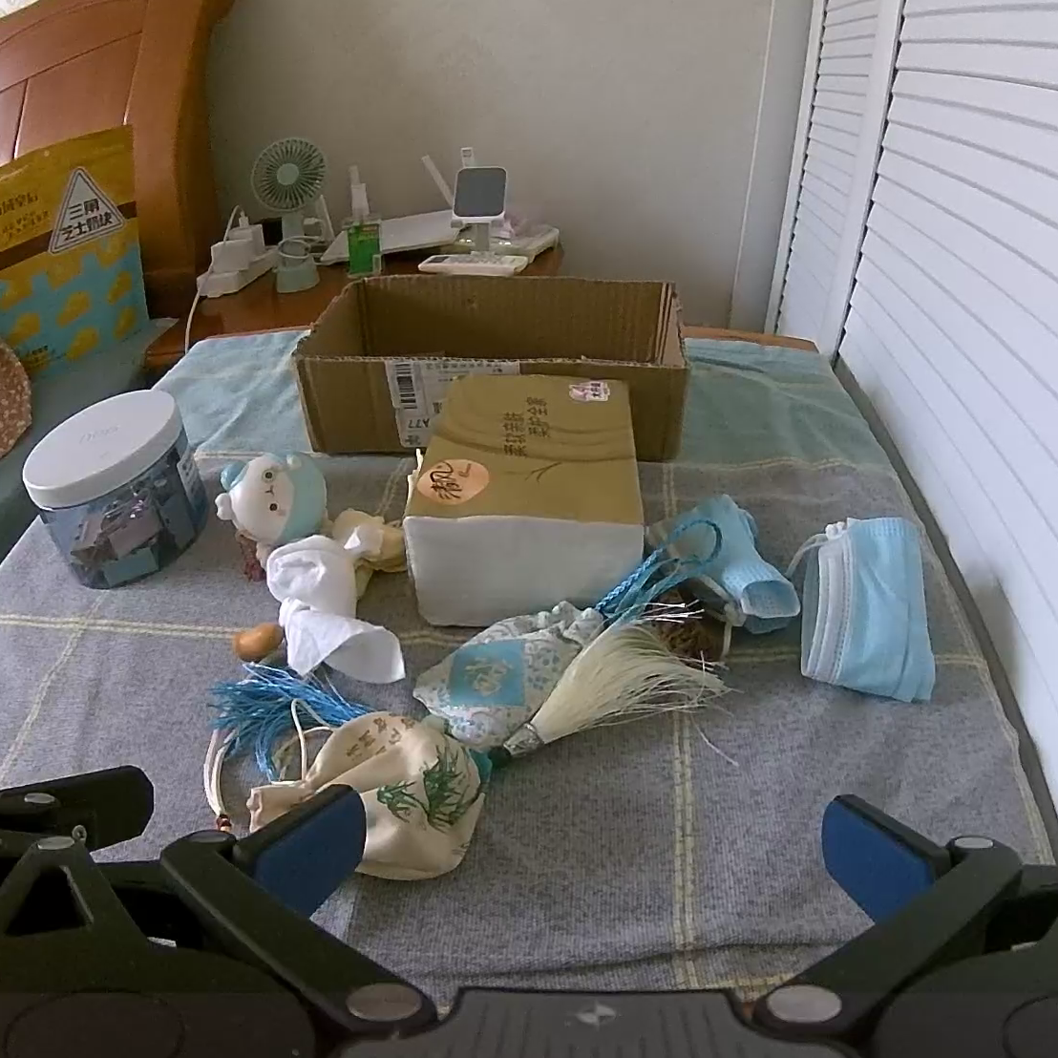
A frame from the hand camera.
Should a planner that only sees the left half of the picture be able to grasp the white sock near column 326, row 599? yes
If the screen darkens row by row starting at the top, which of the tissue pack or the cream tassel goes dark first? the tissue pack
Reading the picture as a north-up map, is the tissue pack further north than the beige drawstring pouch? yes
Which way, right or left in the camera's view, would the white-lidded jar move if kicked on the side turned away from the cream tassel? right
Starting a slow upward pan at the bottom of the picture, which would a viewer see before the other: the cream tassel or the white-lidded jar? the cream tassel
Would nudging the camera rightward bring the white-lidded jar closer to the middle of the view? no
